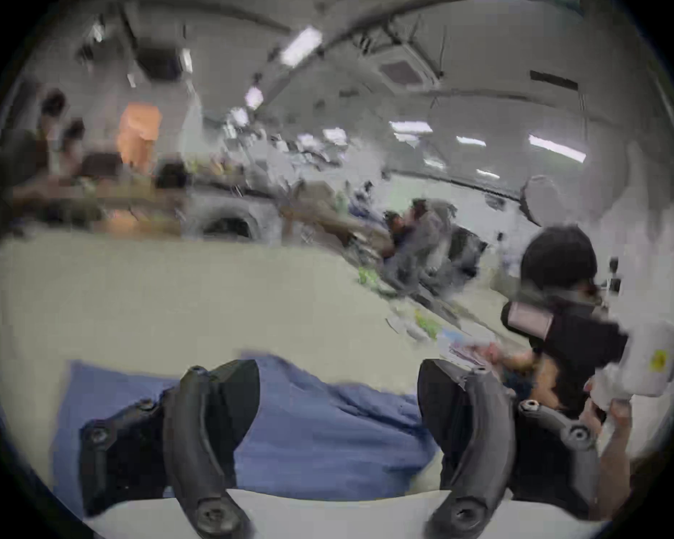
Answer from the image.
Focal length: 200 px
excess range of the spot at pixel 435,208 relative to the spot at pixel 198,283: 28 inches
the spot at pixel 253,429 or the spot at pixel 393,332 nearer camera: the spot at pixel 253,429
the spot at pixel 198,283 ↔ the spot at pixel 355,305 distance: 19 inches
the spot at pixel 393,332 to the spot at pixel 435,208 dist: 39 inches
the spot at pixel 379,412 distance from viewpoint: 12 inches
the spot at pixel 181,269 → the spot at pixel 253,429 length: 22 inches
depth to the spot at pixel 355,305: 27 inches
